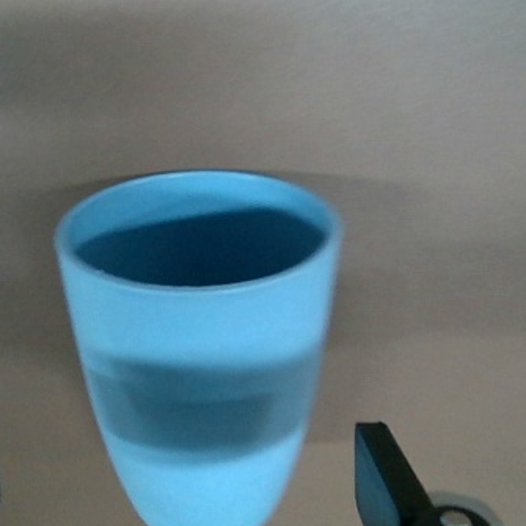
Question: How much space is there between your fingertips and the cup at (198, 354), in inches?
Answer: 1.0 inches

